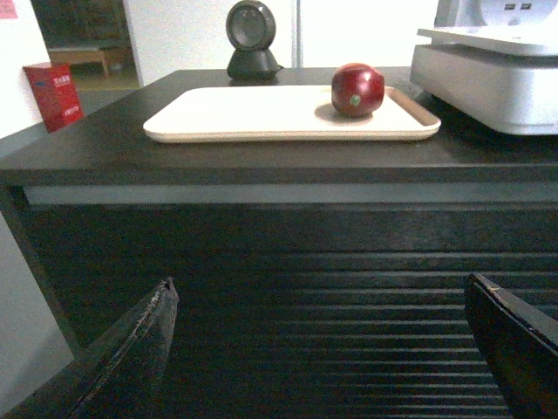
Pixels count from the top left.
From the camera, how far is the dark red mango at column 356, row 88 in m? The camera sees the dark red mango at column 356, row 88 at a depth of 0.381 metres.
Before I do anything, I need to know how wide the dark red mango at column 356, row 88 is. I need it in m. The dark red mango at column 356, row 88 is approximately 0.058 metres in width.
